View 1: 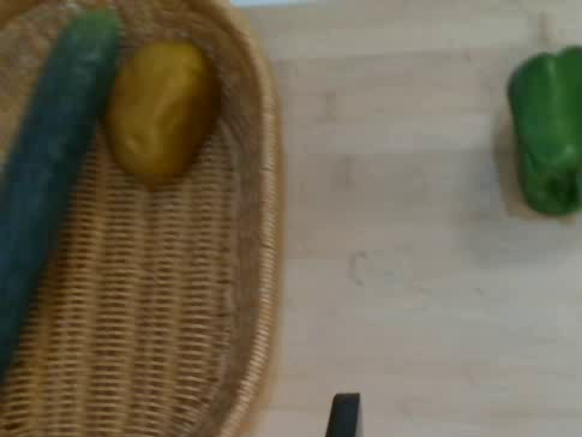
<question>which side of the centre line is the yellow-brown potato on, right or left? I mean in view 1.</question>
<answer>left</answer>
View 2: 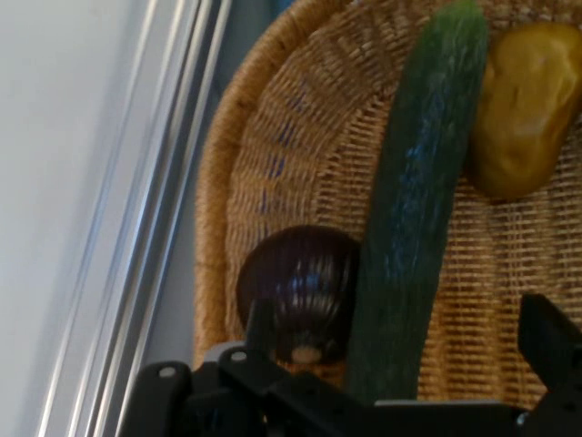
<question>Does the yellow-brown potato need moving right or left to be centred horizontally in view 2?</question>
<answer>left</answer>
